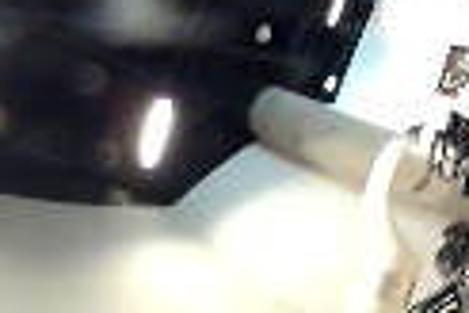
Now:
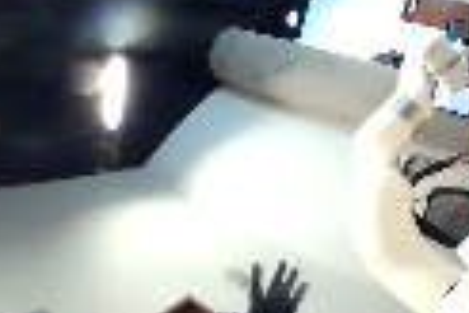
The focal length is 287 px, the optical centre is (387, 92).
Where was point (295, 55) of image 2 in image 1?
[331, 118]
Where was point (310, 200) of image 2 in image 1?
[338, 266]
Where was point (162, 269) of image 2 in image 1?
[182, 311]
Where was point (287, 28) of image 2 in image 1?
[325, 92]
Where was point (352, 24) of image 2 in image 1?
[387, 93]
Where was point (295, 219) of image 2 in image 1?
[321, 283]
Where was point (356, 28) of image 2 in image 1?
[391, 97]
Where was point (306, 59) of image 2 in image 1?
[341, 123]
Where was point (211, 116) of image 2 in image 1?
[245, 169]
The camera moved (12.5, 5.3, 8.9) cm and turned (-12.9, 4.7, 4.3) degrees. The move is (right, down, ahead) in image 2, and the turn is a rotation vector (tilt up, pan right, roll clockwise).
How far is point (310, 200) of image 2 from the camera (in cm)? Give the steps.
Same point in image 1: (338, 266)
Lens distortion: too large to triangulate
Depth ≈ 206.2 cm
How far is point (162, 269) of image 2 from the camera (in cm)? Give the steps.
Same point in image 1: (182, 311)
Lens distortion: too large to triangulate
Depth ≈ 124.8 cm
